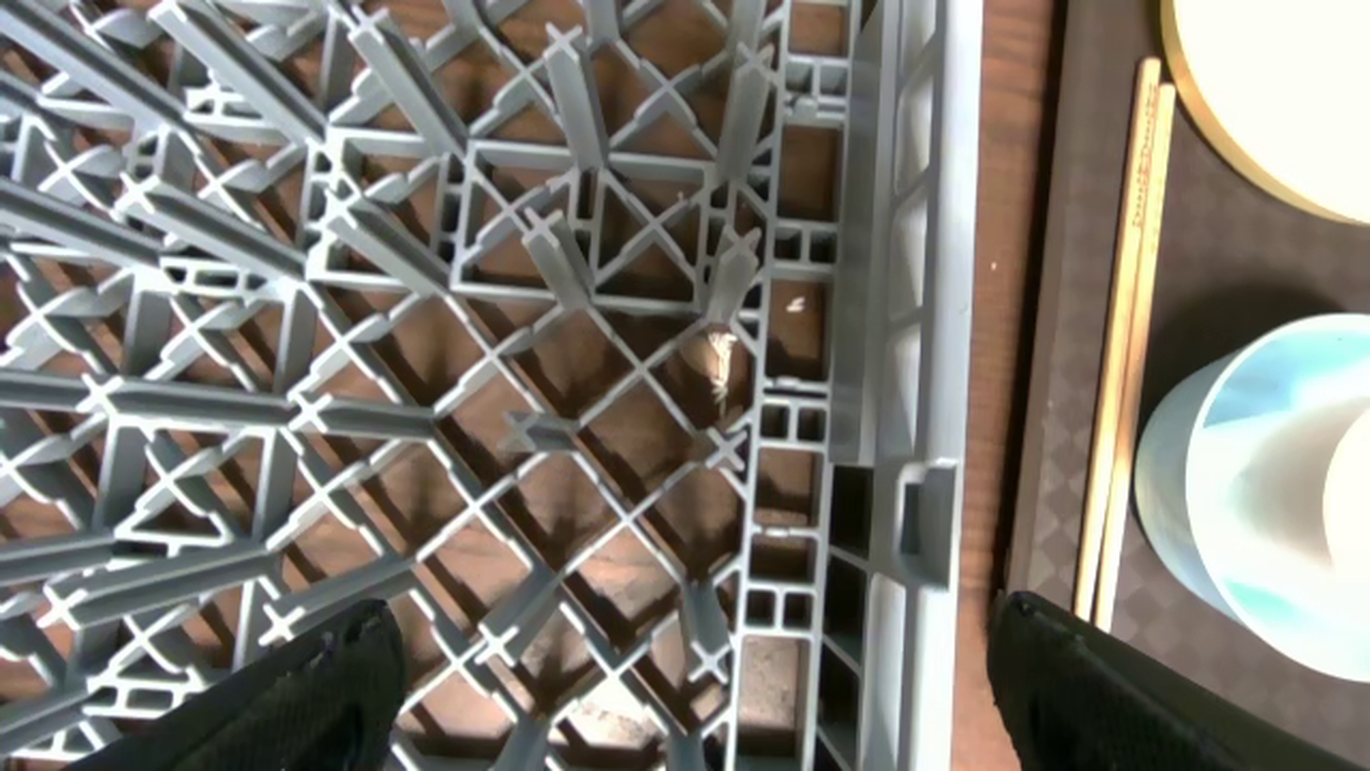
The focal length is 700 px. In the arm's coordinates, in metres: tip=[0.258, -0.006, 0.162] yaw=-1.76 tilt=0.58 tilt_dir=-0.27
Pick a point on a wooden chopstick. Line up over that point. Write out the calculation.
Wooden chopstick: pixel (1148, 73)
Where the gripper would land: (663, 530)
Error right in the image ≈ 0.196 m
Error up in the image ≈ 0.184 m
Image right, in the arm's axes = (cos(yaw), sin(yaw)) = (cos(-1.76), sin(-1.76)) = (-0.188, -0.982)
Image up, in the arm's axes = (-sin(yaw), cos(yaw)) = (0.982, -0.188)
Move = error right * image right + error up * image up = 0.196 * (-0.188, -0.982) + 0.184 * (0.982, -0.188) = (0.144, -0.227) m
Target = tip + move = (0.258, -0.006) + (0.144, -0.227) = (0.402, -0.233) m
Length of the move = sqrt(0.144^2 + (-0.227)^2) = 0.269 m
Lined up before moving (within 0.02 m)? 0.269 >= 0.02, so no
